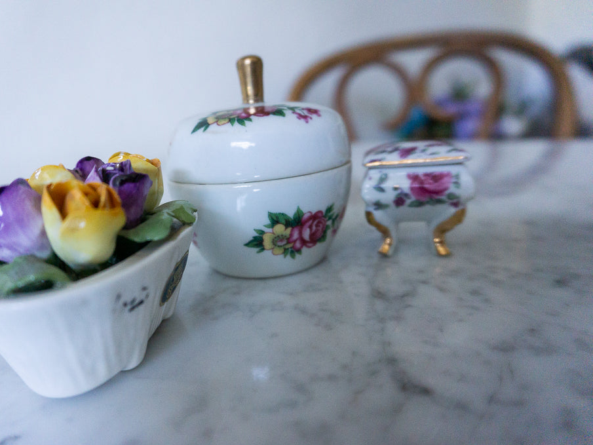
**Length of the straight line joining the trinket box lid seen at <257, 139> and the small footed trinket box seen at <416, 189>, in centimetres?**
approx. 8.8 centimetres

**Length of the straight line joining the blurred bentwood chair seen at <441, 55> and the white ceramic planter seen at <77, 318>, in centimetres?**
approx. 70.8 centimetres

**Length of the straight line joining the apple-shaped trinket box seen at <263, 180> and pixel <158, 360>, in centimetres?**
approx. 9.0 centimetres

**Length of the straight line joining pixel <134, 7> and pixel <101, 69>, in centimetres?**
approx. 7.0 centimetres

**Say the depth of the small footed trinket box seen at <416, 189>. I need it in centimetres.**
approx. 24.3 centimetres

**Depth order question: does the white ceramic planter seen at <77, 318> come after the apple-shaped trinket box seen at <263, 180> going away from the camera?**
no

